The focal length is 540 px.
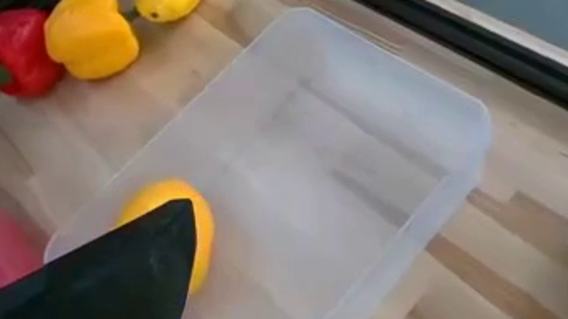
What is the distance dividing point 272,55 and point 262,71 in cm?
1.6

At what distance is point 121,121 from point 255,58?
6.45 inches

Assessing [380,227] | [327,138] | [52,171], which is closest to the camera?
[380,227]

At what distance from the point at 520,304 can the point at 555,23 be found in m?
1.285

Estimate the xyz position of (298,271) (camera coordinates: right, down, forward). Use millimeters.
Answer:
(11, 77, 374)

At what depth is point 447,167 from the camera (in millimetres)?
369

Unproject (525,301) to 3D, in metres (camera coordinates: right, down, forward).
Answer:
(0.145, 0.086, 0.311)

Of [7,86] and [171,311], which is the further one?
[7,86]

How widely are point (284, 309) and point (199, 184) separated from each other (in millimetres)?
128

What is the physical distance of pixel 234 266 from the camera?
39.5 centimetres

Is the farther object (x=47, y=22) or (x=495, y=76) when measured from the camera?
(x=47, y=22)

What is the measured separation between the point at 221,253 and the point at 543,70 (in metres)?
0.271

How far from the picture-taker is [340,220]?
14.97 inches

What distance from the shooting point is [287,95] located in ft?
1.481

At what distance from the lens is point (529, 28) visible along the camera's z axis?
1372mm

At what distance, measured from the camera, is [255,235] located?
0.400m

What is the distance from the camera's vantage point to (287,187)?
0.409 m

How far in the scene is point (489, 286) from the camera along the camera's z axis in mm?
323

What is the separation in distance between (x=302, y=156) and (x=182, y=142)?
0.295ft

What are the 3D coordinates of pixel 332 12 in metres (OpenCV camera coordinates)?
(0.045, -0.135, 0.482)

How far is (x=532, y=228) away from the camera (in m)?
0.329

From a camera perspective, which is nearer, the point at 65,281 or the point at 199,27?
the point at 65,281

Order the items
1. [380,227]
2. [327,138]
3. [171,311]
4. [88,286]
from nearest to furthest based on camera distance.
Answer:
[88,286] → [171,311] → [380,227] → [327,138]
